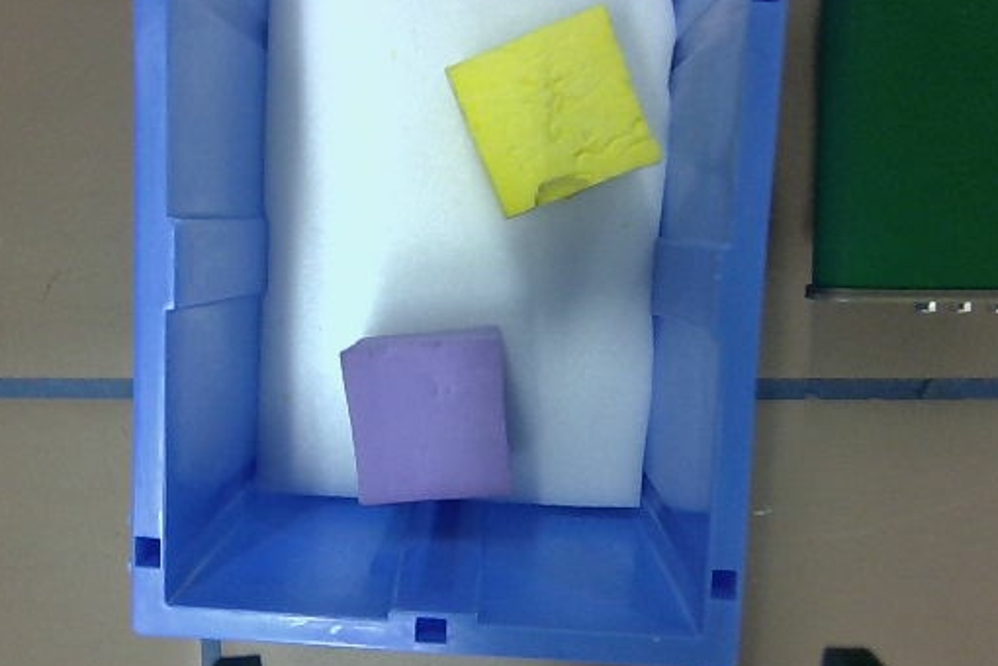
**how wide would u say the yellow block @ (552, 110) is
(Unit: mm) Reply in plain English.**
61 mm

**I'm about to grab the purple block @ (425, 416). How wide is it, in mm? Reply in plain English.**
About 58 mm.

